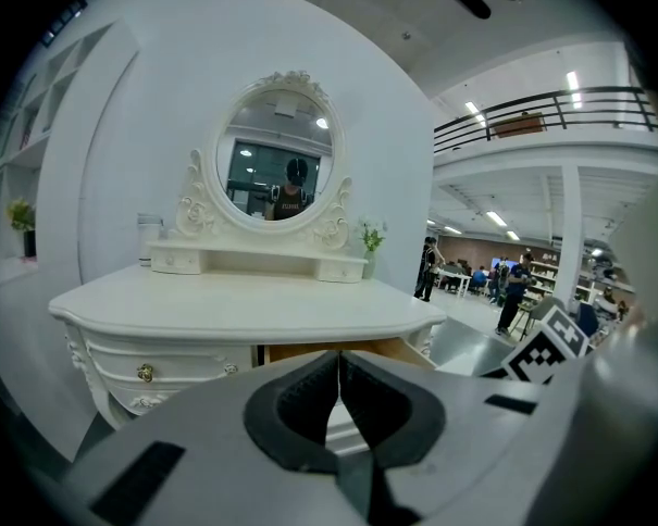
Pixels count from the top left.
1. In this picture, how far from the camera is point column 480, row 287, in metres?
4.113 m.
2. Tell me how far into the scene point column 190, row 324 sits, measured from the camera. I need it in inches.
8.0 in.
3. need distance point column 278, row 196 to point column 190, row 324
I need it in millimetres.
534 mm.
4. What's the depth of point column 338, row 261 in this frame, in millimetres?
562 mm.
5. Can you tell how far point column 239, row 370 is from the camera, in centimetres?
24.2 cm.
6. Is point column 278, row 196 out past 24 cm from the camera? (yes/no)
Yes.
